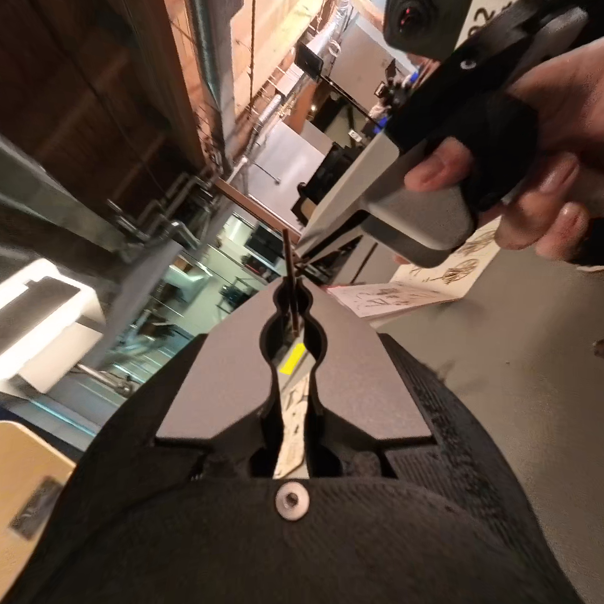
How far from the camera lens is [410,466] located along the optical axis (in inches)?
2.32

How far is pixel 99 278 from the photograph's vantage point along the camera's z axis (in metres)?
3.960

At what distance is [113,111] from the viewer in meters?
3.353

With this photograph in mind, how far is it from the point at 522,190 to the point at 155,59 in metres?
3.960

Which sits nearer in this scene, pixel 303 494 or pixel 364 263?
pixel 303 494

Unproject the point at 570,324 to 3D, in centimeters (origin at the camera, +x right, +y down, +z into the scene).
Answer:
(13.8, 1.3, 14.9)

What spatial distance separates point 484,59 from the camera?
110 mm

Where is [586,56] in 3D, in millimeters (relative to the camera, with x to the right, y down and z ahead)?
(102, -88, 107)

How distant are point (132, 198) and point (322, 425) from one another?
5.320 metres

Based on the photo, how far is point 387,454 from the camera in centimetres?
6.1

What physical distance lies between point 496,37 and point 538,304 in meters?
0.137

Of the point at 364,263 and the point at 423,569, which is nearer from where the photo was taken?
the point at 423,569

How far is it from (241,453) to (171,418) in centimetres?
1.9

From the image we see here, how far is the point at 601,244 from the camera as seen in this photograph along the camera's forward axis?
128mm

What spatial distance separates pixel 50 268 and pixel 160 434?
640 millimetres

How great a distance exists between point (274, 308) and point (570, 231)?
0.134 metres

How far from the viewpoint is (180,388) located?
74 mm

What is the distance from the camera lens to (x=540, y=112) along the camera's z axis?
0.116m

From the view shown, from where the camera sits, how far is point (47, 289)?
0.496 metres

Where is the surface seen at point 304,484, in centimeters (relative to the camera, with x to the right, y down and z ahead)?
(0.0, 3.4, 5.1)
